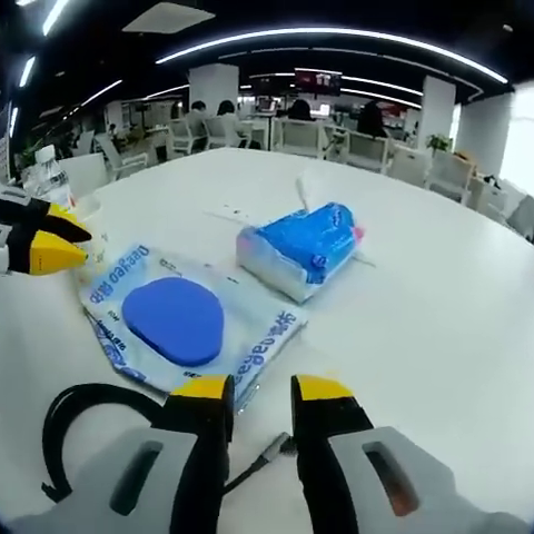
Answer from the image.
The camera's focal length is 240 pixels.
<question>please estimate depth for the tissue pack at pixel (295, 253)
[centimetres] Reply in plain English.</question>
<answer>From where the picture was taken, the tissue pack at pixel (295, 253) is about 22.4cm away.</answer>
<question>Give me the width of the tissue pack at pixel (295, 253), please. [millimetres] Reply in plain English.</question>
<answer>For the tissue pack at pixel (295, 253), the width is 83mm.</answer>
